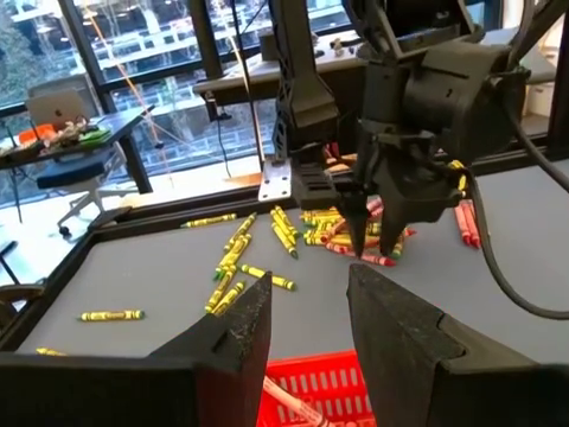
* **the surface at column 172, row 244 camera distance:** 56.1 centimeters
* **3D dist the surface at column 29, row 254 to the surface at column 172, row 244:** 262.1 centimeters
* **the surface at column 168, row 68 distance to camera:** 312.3 centimeters
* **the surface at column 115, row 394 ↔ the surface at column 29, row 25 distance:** 379.9 centimeters
